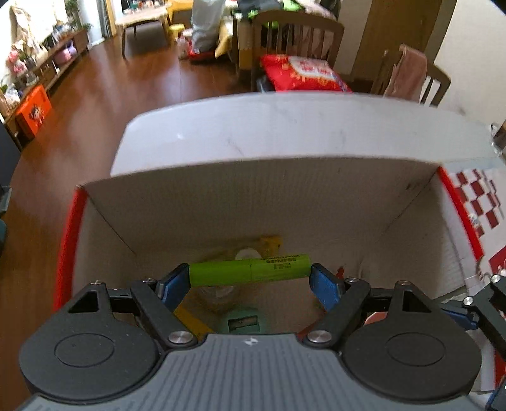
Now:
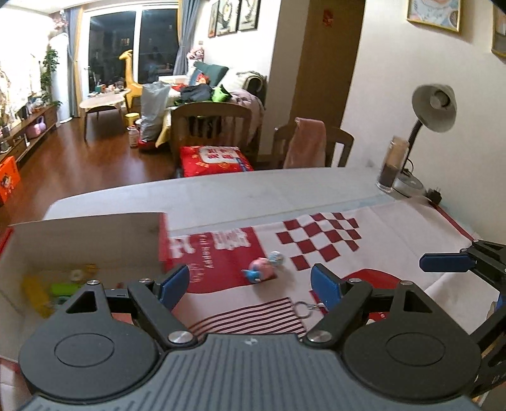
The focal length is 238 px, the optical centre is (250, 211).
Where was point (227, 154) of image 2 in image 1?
[321, 68]
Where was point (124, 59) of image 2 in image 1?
out of view
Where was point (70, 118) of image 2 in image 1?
[102, 39]
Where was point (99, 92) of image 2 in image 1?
[135, 8]
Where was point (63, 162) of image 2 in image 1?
[101, 81]
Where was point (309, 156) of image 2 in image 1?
[410, 88]
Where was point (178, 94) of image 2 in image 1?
[234, 4]
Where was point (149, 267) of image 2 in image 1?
[362, 234]
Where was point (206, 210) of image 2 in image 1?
[385, 144]
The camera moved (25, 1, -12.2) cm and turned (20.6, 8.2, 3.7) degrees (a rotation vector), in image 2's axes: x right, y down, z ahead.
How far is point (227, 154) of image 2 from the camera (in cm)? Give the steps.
Same point in image 1: (321, 68)
Lens distortion: too large to triangulate
Estimated depth ≈ 116.1 cm
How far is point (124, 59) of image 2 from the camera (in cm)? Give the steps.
Same point in image 1: out of view, so can't triangulate
Estimated depth ≈ 323.4 cm
